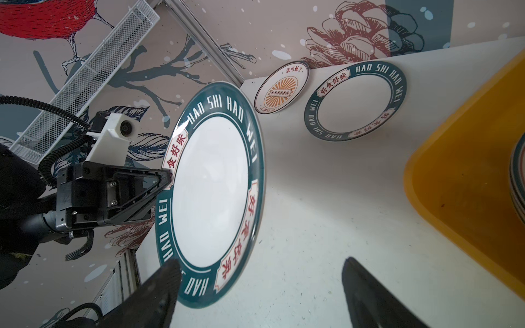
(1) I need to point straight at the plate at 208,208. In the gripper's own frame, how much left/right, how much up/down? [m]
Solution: 0.048 to the left, 0.029 down
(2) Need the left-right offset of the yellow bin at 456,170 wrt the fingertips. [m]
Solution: 0.235 to the right
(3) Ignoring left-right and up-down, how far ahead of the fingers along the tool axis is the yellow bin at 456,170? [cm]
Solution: 12.7
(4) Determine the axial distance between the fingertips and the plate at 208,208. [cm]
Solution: 7.6
